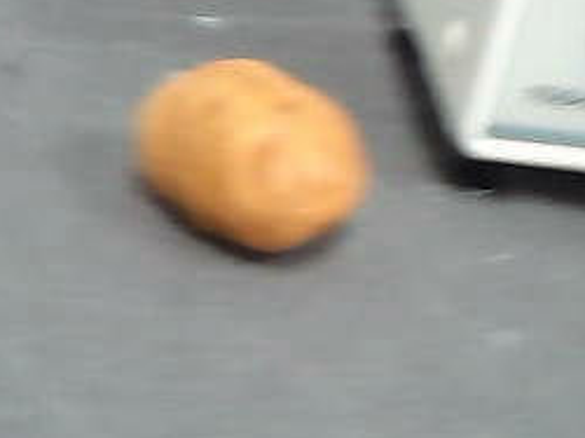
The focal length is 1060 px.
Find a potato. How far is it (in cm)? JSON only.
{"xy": [246, 146], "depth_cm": 35.6}
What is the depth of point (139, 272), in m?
0.365
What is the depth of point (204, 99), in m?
0.369
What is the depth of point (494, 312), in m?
0.380
